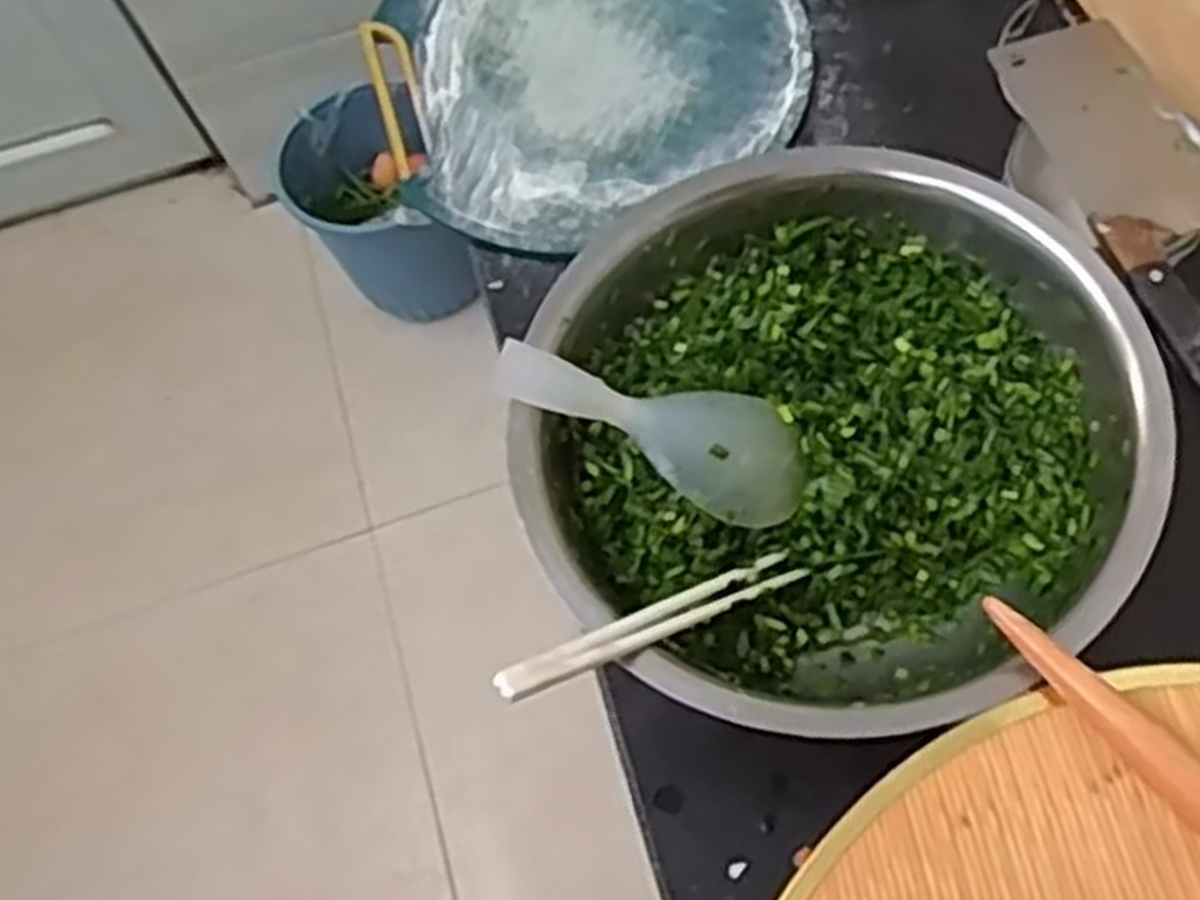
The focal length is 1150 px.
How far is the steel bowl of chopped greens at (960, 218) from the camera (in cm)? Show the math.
Edges: (503, 440), (1174, 440)
Actual size ≈ 37.8 cm
Apparent size = 1174 - 503 = 671 px
Depth = focal length · actual size / apparent size = 1150 · 37.8 / 671 = 64.8 cm
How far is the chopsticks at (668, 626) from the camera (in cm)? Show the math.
Edges: (497, 694), (786, 569)
Actual size ≈ 15.5 cm
Apparent size = √((786 - 497)² + (694 - 569)²) = 315 px
Depth = focal length · actual size / apparent size = 1150 · 15.5 / 315 = 56.6 cm
